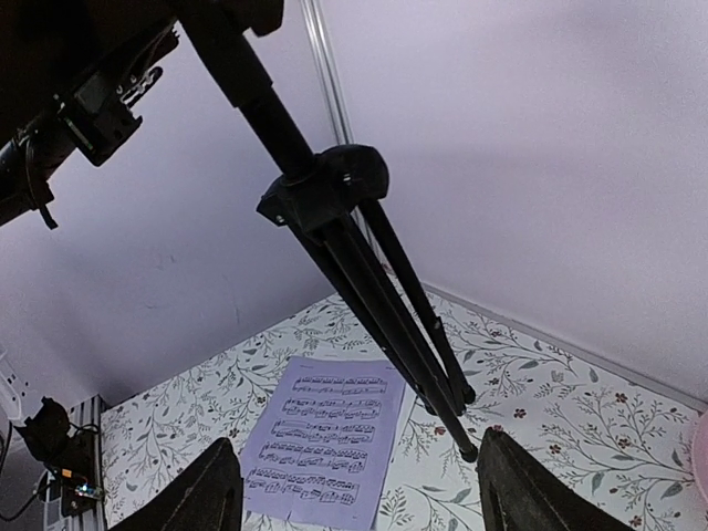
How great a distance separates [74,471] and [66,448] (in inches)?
1.60

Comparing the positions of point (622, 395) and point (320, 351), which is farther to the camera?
point (320, 351)

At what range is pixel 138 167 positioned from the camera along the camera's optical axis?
0.620 m

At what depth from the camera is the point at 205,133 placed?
67.4cm

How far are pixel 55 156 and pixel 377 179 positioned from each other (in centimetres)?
23.8

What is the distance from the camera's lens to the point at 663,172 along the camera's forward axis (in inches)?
12.74

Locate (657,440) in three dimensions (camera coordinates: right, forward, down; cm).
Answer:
(36.6, 31.8, 21.5)

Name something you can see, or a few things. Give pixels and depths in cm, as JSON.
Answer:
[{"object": "sheet music", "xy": [326, 437], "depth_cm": 48.0}, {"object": "tripod legs", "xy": [376, 288], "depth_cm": 19.5}]

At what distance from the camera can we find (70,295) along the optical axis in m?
0.595

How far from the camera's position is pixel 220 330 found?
797 millimetres

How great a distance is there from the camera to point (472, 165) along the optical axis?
577 millimetres

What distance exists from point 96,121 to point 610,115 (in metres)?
0.504

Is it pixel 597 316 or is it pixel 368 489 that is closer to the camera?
pixel 368 489

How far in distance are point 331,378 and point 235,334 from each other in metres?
0.330

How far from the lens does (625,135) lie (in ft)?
1.145

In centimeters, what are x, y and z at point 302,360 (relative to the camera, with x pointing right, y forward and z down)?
(-9.3, 64.6, 17.0)

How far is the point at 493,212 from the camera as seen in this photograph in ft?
1.906

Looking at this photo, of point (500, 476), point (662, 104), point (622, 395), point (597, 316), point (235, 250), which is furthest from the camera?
point (235, 250)
